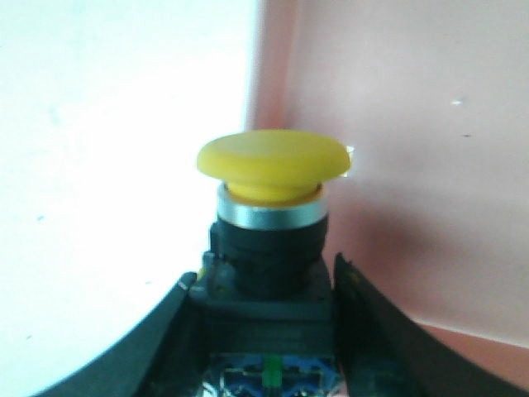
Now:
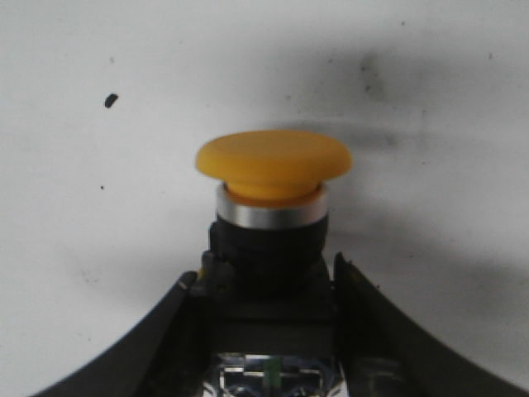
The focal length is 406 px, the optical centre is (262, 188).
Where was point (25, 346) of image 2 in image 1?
out of view
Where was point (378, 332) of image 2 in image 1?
on the gripper
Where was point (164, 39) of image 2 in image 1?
out of view
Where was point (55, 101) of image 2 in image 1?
out of view
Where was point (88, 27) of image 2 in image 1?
out of view
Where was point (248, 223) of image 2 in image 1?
moved
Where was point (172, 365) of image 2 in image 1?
on the gripper
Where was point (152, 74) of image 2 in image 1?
out of view
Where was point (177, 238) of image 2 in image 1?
out of view
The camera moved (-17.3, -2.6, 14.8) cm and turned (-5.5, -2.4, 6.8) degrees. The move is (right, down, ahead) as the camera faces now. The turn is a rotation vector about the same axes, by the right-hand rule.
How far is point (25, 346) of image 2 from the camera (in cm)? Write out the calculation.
Same point in image 1: out of view, so can't triangulate
Depth by eye ~ 18.0 cm
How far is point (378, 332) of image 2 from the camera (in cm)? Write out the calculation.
Same point in image 1: it moves with the camera, so can't triangulate
Depth by eye ~ 7.9 cm
